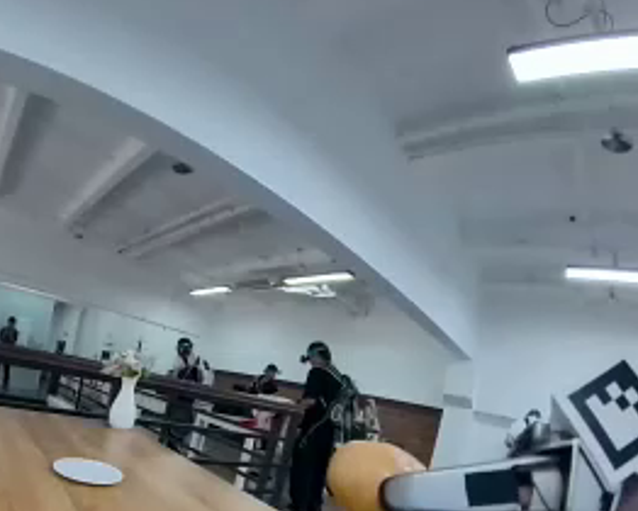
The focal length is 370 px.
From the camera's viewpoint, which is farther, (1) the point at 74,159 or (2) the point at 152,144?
(1) the point at 74,159

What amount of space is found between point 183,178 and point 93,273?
2.70 metres

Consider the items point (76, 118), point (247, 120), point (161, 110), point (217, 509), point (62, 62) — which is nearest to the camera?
point (217, 509)

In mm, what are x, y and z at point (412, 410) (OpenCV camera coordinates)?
(1441, 2082, 5210)

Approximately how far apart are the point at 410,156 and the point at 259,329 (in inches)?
135.40

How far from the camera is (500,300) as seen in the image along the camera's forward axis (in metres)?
5.34

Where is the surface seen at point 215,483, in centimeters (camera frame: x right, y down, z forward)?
(-22.7, 56.1, 77.7)

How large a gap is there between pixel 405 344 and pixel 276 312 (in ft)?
6.65

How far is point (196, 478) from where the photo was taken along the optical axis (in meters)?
0.77

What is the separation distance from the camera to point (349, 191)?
2.99 m

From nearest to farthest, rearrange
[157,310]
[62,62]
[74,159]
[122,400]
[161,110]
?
[122,400] → [62,62] → [161,110] → [74,159] → [157,310]

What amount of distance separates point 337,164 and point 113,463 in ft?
8.57

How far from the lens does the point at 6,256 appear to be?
4.37 m

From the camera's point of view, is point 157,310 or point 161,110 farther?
point 157,310

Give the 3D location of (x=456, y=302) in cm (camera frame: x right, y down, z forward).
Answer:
(164.6, 49.4, 467.2)

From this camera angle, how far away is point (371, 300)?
610.9 cm

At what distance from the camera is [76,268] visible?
522.3cm

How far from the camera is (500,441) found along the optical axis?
4.54 meters

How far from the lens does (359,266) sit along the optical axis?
3.06m

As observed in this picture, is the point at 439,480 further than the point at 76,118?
No

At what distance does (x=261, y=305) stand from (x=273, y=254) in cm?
97.4

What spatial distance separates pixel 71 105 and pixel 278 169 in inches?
47.32

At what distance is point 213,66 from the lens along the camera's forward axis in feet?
7.00
